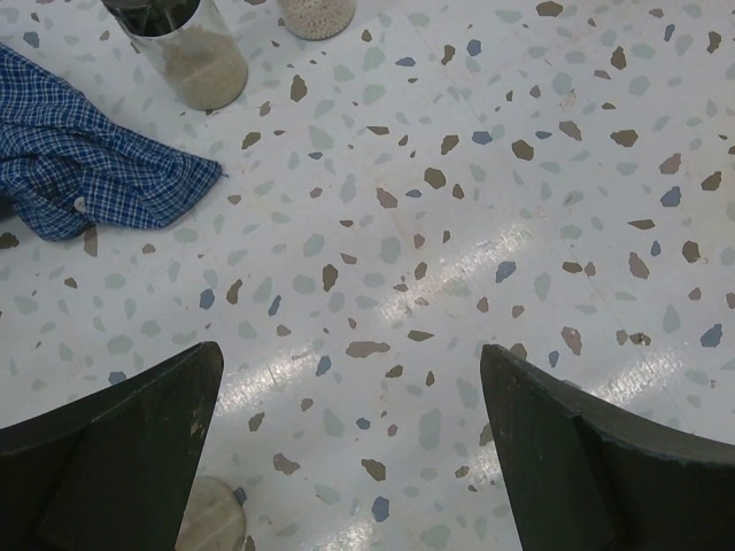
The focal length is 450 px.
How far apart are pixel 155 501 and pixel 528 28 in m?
0.409

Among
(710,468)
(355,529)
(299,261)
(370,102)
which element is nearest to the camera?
(710,468)

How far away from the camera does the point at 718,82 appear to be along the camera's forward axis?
1.121 feet

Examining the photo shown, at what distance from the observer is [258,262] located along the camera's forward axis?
13.49 inches

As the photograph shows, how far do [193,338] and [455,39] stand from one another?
318 millimetres

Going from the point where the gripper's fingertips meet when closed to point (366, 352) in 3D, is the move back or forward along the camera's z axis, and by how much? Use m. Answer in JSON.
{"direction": "forward", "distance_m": 0.174}

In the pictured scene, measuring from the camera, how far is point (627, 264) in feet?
1.047

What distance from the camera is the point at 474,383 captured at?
31.1cm

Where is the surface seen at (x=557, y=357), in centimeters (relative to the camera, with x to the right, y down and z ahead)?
(12.7, 5.5, 31.0)

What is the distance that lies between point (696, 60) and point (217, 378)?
0.417 m

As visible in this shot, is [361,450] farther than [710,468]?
Yes

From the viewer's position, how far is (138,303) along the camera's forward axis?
34.4 cm

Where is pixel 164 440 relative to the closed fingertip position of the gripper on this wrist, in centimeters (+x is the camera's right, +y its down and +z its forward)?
(-4.2, 1.4, -4.3)

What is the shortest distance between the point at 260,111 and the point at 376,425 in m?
0.265

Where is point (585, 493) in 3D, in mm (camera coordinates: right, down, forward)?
(37, 38, 78)

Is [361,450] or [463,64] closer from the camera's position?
[361,450]

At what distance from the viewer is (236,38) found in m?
0.386

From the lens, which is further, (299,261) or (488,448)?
(299,261)

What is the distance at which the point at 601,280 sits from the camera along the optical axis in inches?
12.54

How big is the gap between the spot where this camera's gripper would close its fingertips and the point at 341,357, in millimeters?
178

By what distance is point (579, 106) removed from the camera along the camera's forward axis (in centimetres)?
34.7

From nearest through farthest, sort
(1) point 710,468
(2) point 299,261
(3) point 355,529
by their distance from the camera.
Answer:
(1) point 710,468, (3) point 355,529, (2) point 299,261

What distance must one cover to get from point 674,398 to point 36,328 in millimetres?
472

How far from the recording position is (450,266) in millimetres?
330

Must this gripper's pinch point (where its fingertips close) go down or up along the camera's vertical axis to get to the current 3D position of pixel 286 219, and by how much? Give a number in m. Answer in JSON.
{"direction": "up", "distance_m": 0.071}

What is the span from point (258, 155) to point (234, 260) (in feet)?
0.288

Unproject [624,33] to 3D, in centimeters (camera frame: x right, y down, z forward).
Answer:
(20.1, -19.8, 35.7)
